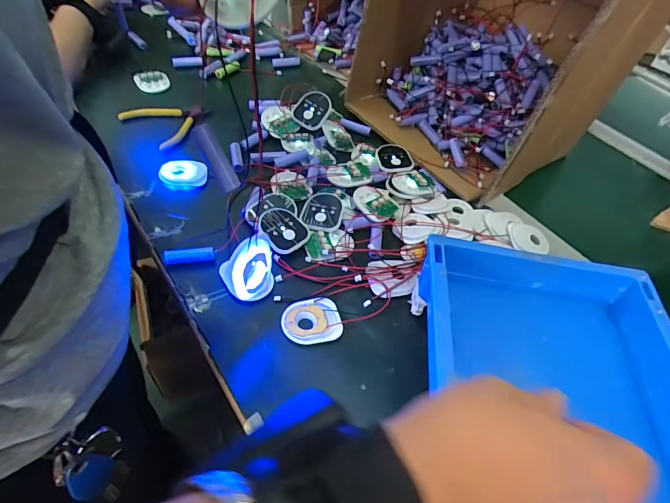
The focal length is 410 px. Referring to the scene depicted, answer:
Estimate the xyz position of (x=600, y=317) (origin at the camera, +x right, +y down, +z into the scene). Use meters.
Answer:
(0.269, 0.067, 0.418)

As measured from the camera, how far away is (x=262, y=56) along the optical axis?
797 mm

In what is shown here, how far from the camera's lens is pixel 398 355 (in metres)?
0.417

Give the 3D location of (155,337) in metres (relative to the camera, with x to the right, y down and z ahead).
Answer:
(-0.412, 0.198, 0.950)

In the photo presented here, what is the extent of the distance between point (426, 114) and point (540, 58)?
0.576ft

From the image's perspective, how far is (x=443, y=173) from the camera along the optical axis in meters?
0.592

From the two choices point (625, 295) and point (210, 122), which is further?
point (210, 122)

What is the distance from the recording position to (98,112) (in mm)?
586

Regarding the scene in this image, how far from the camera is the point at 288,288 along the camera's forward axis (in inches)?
17.75

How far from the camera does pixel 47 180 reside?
0.201m

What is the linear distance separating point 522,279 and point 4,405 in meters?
0.413

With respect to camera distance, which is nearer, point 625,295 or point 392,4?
point 625,295

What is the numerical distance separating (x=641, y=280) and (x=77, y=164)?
46.6 centimetres

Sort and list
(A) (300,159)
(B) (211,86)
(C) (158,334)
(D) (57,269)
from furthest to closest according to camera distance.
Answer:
(C) (158,334), (B) (211,86), (A) (300,159), (D) (57,269)

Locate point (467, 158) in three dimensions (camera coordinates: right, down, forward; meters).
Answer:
(0.202, -0.142, 0.630)

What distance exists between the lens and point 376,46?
64.2cm

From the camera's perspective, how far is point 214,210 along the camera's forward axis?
0.505 meters

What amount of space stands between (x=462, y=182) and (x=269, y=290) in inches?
12.60

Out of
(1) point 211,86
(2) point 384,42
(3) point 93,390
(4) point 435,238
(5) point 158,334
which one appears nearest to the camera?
(3) point 93,390

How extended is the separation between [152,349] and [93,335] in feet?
2.484

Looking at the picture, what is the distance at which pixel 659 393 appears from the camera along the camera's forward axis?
345 millimetres

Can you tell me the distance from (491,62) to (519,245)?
1.055 ft

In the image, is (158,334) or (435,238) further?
(158,334)
